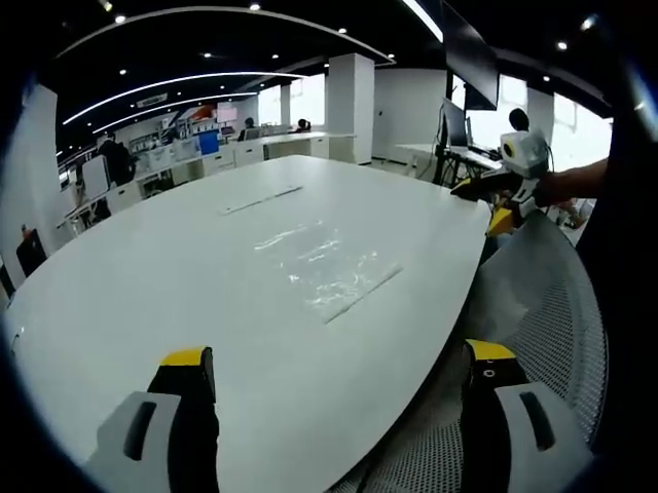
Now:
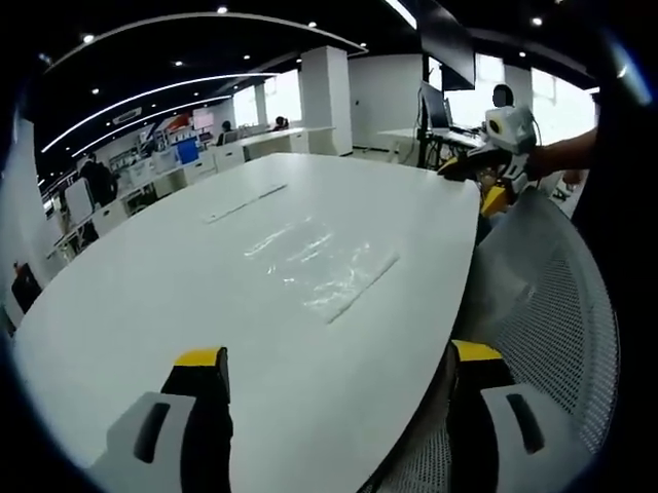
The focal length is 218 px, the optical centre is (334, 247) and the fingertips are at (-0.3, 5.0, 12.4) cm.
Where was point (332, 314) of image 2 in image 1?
[331, 314]
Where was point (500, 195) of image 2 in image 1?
[506, 217]
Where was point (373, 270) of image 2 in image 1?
[376, 277]
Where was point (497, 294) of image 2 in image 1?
[495, 316]
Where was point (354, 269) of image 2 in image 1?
[358, 275]
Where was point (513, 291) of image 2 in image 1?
[513, 317]
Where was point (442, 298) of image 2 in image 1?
[442, 311]
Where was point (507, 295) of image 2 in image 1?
[506, 319]
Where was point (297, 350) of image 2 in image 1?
[295, 346]
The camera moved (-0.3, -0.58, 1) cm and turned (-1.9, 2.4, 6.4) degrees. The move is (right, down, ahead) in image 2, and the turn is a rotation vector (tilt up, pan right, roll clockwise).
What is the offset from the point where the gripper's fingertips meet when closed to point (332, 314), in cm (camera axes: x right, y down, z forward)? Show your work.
Same point in image 1: (331, 314)
Lens distortion: small
Without the rotation = (331, 314) rotated by (1.9, -2.4, -6.4) degrees = (329, 307)
Shift in y = 307 − 314 = -7 px, too small to triangulate
Depth ≈ 27.2 cm
Right of the camera ≈ -0.3 cm
Down from the camera ≈ 8.7 cm
Offset = (right, down, depth) − fingertips = (-0.3, 8.7, 27.2) − (-0.3, 5.0, 12.4) = (0.0, 3.7, 14.8) cm
Is that point where the fingertips would close? no
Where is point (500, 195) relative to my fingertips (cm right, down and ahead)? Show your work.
Same point in image 1: (506, 217)
Lens distortion: too large to triangulate
Depth ≈ 21.8 cm
Right of the camera ≈ 21.7 cm
Down from the camera ≈ -6.7 cm
Offset = (right, down, depth) − fingertips = (21.7, -6.7, 21.8) − (-0.3, 5.0, 12.4) = (22.0, -11.7, 9.4) cm
Is that point where the fingertips would close? no
